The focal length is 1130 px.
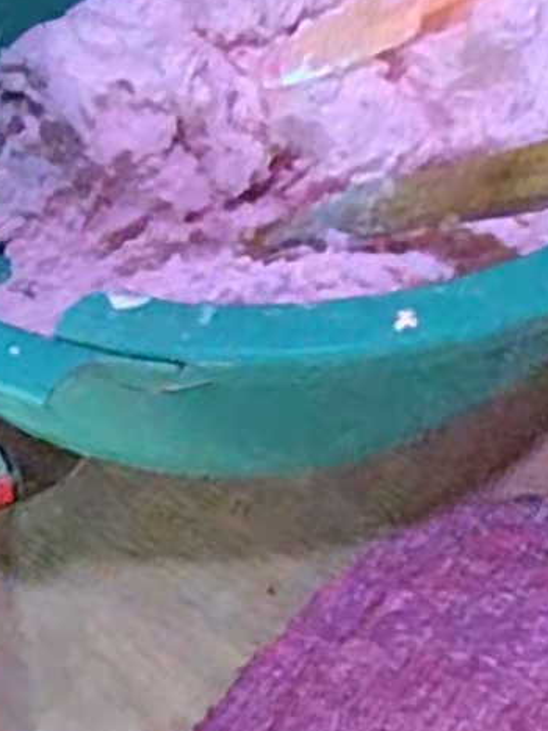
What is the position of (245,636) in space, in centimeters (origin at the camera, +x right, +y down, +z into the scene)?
(-1.3, 11.7, 50.1)

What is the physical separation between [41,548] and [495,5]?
1.087 ft

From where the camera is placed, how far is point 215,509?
0.53 metres

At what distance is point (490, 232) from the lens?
45.2 cm

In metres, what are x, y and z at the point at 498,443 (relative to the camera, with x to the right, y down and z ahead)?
(0.105, 0.036, 0.553)

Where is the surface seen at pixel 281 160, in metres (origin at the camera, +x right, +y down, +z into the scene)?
(0.003, -0.108, 0.589)

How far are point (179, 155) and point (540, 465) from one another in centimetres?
23.1

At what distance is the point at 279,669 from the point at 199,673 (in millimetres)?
34

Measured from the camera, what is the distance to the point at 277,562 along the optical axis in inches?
20.48

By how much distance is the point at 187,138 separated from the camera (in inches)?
22.23

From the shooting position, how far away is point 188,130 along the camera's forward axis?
563mm

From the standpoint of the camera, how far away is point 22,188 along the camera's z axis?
0.58 metres

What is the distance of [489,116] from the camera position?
547 millimetres

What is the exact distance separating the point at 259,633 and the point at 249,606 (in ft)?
0.04

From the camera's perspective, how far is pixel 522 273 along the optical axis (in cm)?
37.2

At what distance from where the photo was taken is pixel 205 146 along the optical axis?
571 mm

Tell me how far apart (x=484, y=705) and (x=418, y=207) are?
20.8 cm

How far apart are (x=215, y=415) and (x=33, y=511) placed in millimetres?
156
